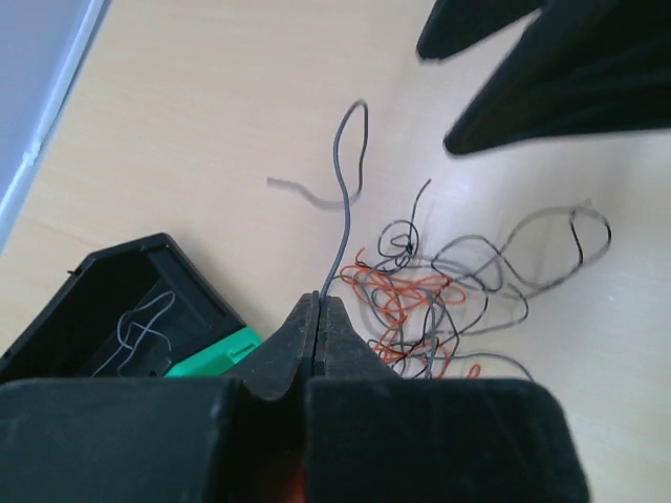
Question: Does the gap between the lens and the point at (392,269) exceed 0.5 meters?
Answer: No.

Question: what depth is the point at (550,194) at
[m] Leave out the unit.
Answer: 0.309

Question: How far does the camera sit from the point at (617,442)? [m] Leave out the unit.
Answer: 0.268

Question: The point at (448,184) vs the point at (66,376), which is nearer the lens?
Answer: point at (448,184)

